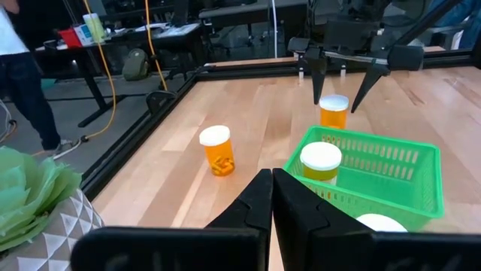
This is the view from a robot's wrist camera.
Is the width of the white cap seen at column 321, row 155 shorter than 2 centimetres? Write 1 for yes and 0 for no.
0

The spot occupied by the small bright green plastic basket seen at column 388, row 185 is where the white cap seen at column 321, row 155 needs to end up; what move in the camera's left/right, up/down and forward/back directions gets it there? Use centimeters. No need to be exact.
10 to the right, 4 down and 3 forward

